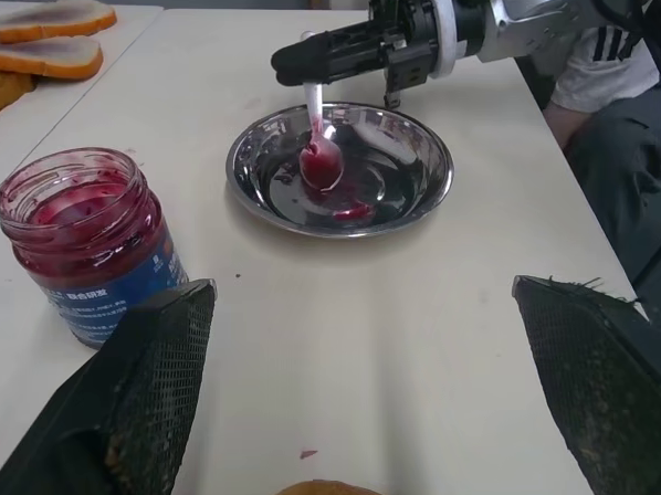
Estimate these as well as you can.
### What's the as-the-crow-flies distance from the spoon at x=316, y=151 to the spot at pixel x=71, y=383? [inches] Round it.
9

### Not the pixel distance, the real one: how far is the spot at pixel x=166, y=454 from the spot at pixel x=328, y=313? [inches] Round it.
6

### What depth would a depth sensor at the camera report for the spot at pixel x=328, y=313? [inches] Round it.
9

### Going by depth from the camera, is the spoon at x=316, y=151 the nearer one relative to the spot at pixel x=8, y=104?
yep

